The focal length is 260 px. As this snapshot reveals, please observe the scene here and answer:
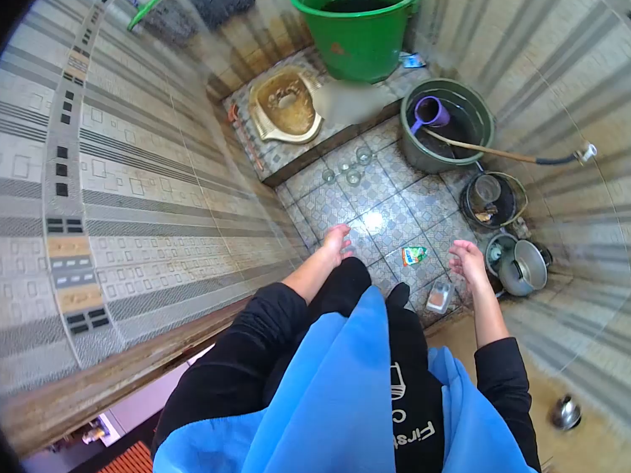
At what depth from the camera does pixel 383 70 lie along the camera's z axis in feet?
3.450

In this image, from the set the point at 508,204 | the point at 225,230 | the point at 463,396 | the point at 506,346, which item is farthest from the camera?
the point at 508,204

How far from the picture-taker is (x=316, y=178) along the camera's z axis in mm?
1418

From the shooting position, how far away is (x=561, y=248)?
79.4cm

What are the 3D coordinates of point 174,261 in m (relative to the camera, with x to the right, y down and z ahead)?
(-0.275, 0.046, 0.446)

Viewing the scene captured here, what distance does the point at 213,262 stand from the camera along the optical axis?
564 mm

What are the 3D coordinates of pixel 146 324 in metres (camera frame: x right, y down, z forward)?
(-0.252, 0.124, 0.303)

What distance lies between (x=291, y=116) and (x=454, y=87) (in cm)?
85.4

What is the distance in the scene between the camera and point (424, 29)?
2.764 ft

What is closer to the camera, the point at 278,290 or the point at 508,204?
the point at 278,290

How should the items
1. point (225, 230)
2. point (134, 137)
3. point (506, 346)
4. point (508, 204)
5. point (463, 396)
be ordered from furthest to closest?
point (508, 204) → point (225, 230) → point (134, 137) → point (506, 346) → point (463, 396)

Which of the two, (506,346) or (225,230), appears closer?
(506,346)

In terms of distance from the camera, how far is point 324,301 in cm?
63.9

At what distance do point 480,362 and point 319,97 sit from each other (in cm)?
133.0

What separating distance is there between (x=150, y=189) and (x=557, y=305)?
56.49 inches

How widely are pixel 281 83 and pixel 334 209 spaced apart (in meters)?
0.801

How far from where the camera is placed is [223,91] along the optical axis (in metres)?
1.288

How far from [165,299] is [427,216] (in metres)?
1.265

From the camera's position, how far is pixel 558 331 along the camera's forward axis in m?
0.572

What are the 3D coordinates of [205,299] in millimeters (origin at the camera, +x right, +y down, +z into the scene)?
(-219, 120, 468)

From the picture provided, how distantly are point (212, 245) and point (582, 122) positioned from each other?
1.116 m

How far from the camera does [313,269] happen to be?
1.573ft

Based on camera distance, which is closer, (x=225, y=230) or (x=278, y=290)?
(x=278, y=290)
